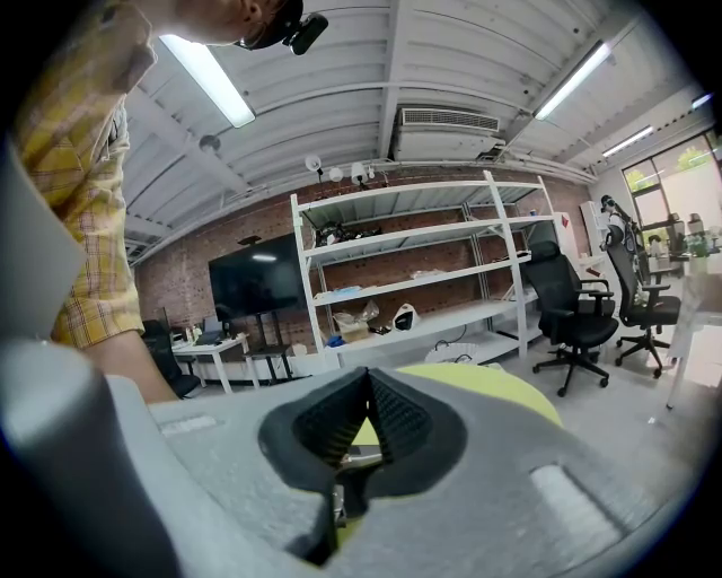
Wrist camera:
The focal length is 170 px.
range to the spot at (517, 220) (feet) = 4.7
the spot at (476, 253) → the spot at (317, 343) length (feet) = 7.3
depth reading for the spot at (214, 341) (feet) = 5.0
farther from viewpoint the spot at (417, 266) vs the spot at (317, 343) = spot at (417, 266)
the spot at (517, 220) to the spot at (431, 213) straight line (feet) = 3.4
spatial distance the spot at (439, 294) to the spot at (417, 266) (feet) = 1.5
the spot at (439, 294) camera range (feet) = 6.8
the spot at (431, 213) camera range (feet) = 6.8
